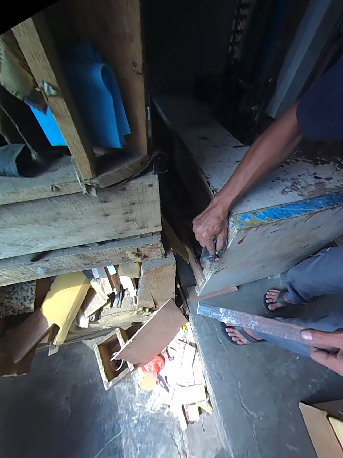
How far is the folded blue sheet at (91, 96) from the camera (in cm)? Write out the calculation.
Edge pixels: (79, 44), (119, 148)
Real size ≈ 13.9 cm
Size in the image = sqrt((119 - 79)^2 + (148 - 44)^2) = 111 px
Focal length ≈ 160 px
Distance = focal length * real size / size in the image = 160 * 13.9 / 111 = 20.0 cm
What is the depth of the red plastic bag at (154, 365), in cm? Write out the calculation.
Edge pixels: (143, 373), (164, 358)
Real size ≈ 13.1 cm
Size in the image = sqrt((164 - 143)^2 + (373 - 358)^2) = 26 px
Distance = focal length * real size / size in the image = 160 * 13.1 / 26 = 80.6 cm
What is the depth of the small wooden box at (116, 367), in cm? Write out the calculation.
Edge pixels: (120, 328), (105, 390)
Real size ≈ 33.4 cm
Size in the image = sqrt((120 - 105)^2 + (390 - 328)^2) = 64 px
Distance = focal length * real size / size in the image = 160 * 33.4 / 64 = 83.5 cm
